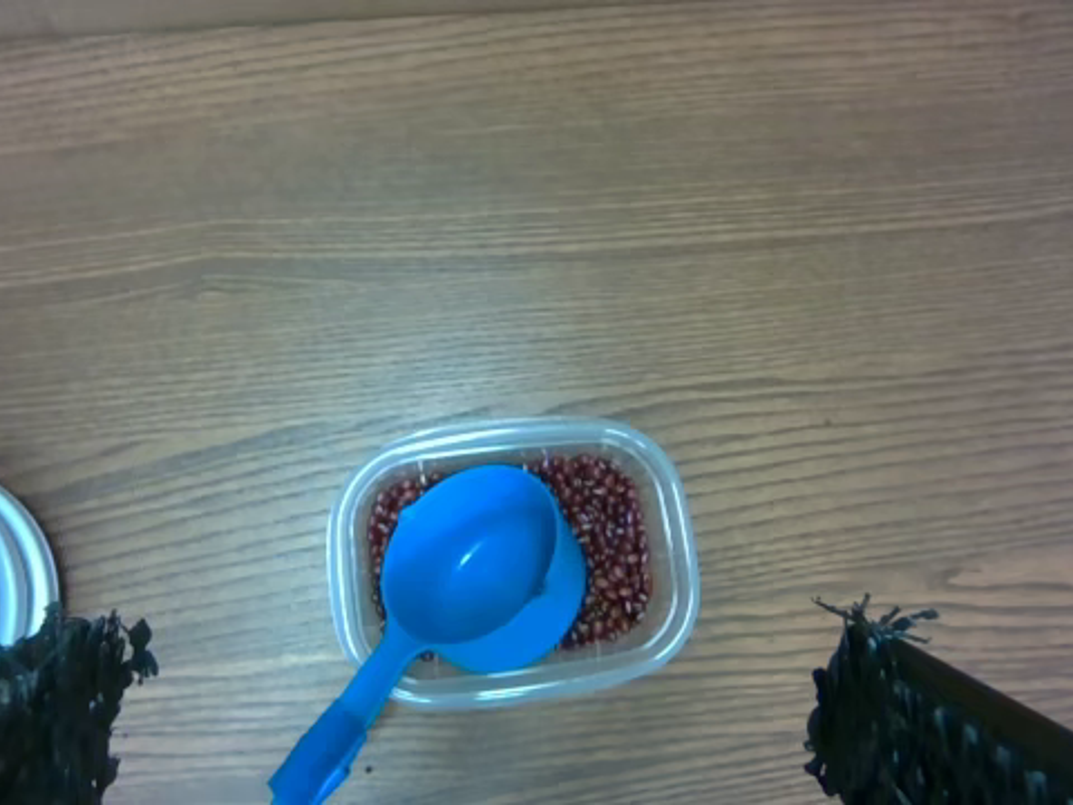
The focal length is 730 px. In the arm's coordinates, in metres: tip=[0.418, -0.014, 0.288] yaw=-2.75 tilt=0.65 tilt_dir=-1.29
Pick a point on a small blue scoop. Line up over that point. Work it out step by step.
Small blue scoop: at (483, 566)
Where the gripper would land: (444, 593)
Gap right in the picture ≈ 0.015 m
Gap up in the picture ≈ 0.011 m
Picture right, in the arm's axes = (cos(yaw), sin(yaw)) = (cos(-2.75), sin(-2.75)) = (-0.924, -0.382)
Picture up, in the arm's axes = (-sin(yaw), cos(yaw)) = (0.382, -0.924)
Move = gap right × picture right + gap up × picture up = 0.015 × (-0.924, -0.382) + 0.011 × (0.382, -0.924) = (-0.010, -0.016) m
New position = tip + move = (0.418, -0.014) + (-0.010, -0.016) = (0.408, -0.030) m
Length of the move = √((-0.010)² + (-0.016)²) = 0.019 m
Lined up to begin with (within 0.02 m)? 0.019 < 0.02, so yes
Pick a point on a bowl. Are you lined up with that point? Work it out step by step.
Bowl: at (450, 448)
Where the gripper would land: (444, 593)
Gap right in the picture ≈ 0.003 m
Gap up in the picture ≈ 0.062 m
Picture right, in the arm's axes = (cos(yaw), sin(yaw)) = (cos(-2.75), sin(-2.75)) = (-0.924, -0.382)
Picture up, in the arm's axes = (-sin(yaw), cos(yaw)) = (0.382, -0.924)
Move = gap right × picture right + gap up × picture up = 0.003 × (-0.924, -0.382) + 0.062 × (0.382, -0.924) = (0.021, -0.058) m
New position = tip + move = (0.418, -0.014) + (0.021, -0.058) = (0.439, -0.072) m
Length of the move = √(0.021² + (-0.058)²) = 0.062 m
Lined up (within 0.02 m)? 0.062 ≥ 0.02, so no
